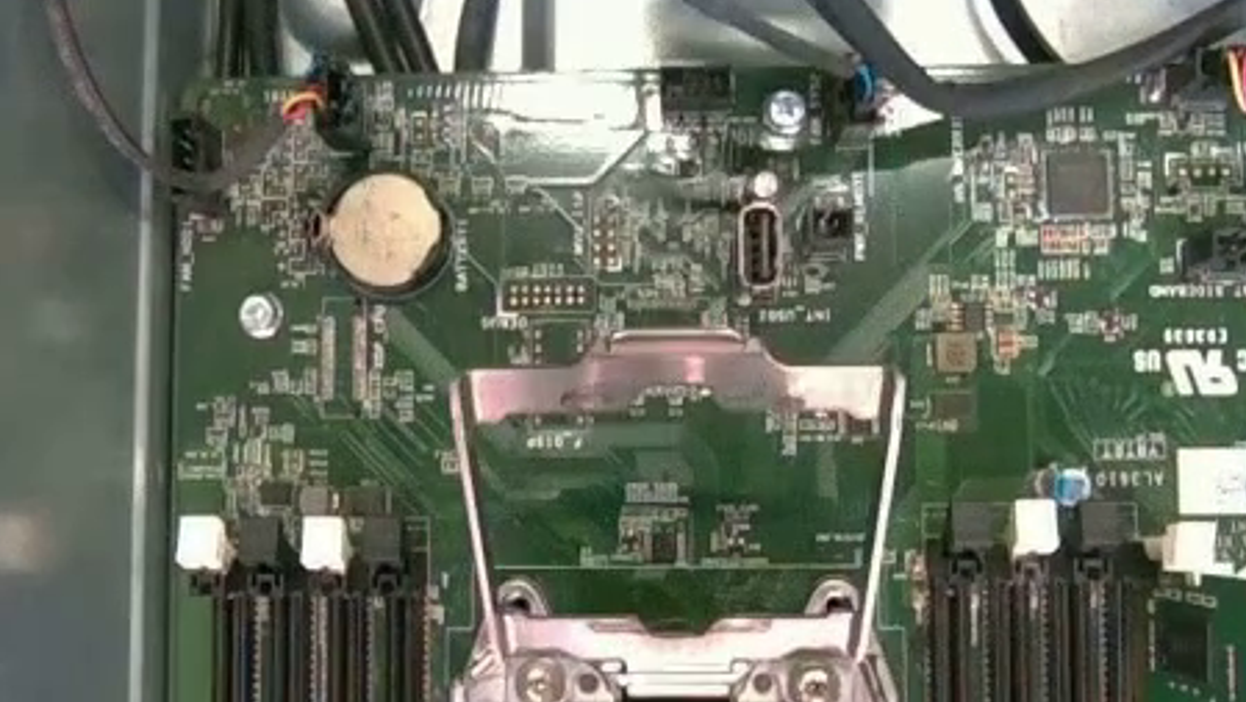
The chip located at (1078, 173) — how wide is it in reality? 1.2 centimeters
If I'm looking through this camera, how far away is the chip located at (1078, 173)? 19.5 centimeters
